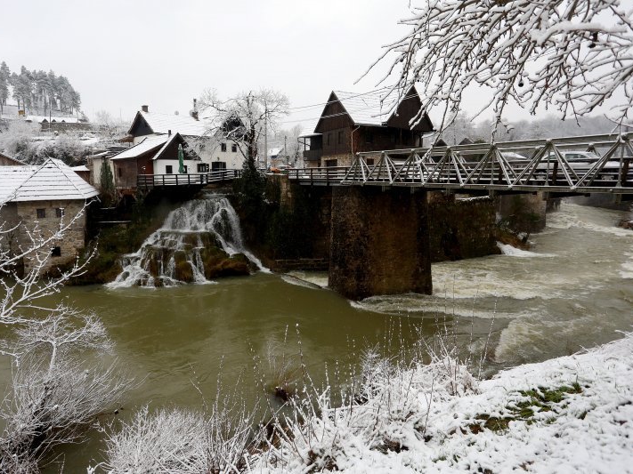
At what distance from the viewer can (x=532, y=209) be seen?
37.4 meters

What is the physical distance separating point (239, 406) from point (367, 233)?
1032cm

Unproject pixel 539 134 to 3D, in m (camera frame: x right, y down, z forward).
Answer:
(39.81, -18.28, 68.23)

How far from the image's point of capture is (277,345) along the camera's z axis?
522 inches

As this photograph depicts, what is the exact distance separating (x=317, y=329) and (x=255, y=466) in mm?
9362

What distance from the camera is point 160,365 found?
38.7 ft

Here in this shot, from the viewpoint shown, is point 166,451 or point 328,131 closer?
point 166,451

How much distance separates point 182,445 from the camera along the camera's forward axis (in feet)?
20.7

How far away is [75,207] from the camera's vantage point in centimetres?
2162

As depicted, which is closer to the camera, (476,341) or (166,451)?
(166,451)

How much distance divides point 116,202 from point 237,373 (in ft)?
63.0

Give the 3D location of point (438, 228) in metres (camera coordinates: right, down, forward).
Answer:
(8.40, -0.62, 26.15)

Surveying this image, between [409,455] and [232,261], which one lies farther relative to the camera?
[232,261]

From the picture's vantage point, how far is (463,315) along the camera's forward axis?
52.7 feet

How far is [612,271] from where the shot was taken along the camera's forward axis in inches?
924

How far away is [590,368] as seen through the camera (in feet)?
19.1

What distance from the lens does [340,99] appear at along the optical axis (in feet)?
97.7

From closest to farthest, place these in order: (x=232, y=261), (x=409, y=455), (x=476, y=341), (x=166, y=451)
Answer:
(x=409, y=455) < (x=166, y=451) < (x=476, y=341) < (x=232, y=261)

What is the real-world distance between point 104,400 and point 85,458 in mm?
1653

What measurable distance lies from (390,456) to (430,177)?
10.0m

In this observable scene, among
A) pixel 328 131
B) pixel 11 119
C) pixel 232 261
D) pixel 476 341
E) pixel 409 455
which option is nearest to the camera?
pixel 409 455

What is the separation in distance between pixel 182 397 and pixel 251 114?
979 inches

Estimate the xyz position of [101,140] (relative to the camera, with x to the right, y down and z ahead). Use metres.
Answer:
(-29.91, -13.35, 50.75)
